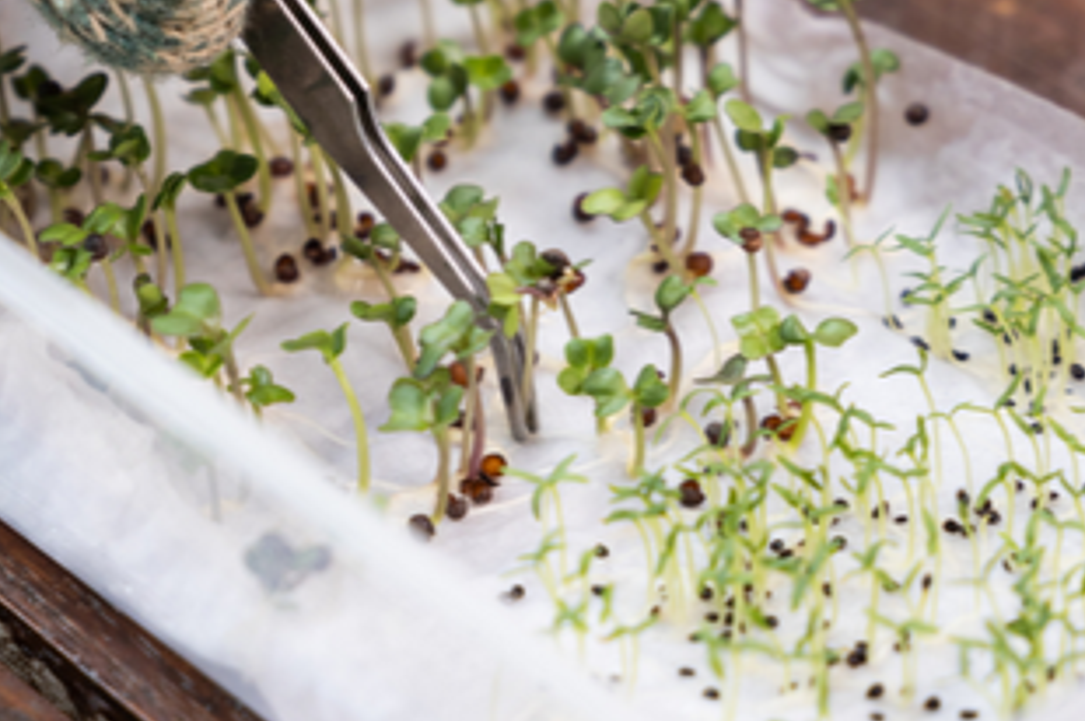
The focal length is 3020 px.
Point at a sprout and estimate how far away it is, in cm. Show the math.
Location: (344, 386)
Edge pixels: (316, 330), (372, 488)
Apparent size = sqrt((372 - 316)^2 + (488 - 330)^2) = 168 px
Real size ≈ 1.7 cm
Distance = focal length * real size / apparent size = 3020 * 1.7 / 168 = 30.6 cm
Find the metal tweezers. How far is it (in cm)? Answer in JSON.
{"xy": [372, 159], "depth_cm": 31.5}
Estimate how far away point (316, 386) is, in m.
0.330
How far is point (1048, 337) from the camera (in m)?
0.328
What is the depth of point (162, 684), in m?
0.306
